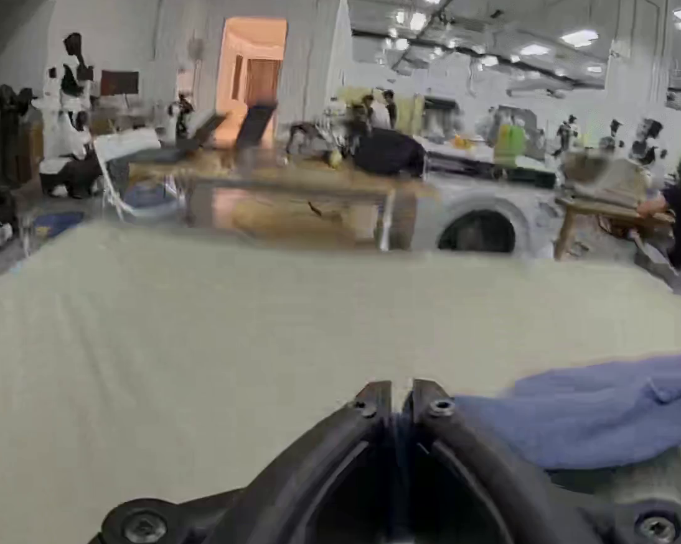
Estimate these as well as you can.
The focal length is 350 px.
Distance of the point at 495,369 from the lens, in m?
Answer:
0.555
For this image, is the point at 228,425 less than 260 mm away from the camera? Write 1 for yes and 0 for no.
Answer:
0
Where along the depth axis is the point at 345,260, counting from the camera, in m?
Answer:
0.938
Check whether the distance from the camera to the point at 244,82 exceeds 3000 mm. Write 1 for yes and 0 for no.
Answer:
1
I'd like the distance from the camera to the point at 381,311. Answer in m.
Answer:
0.712
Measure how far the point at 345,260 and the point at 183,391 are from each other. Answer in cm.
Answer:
57.2
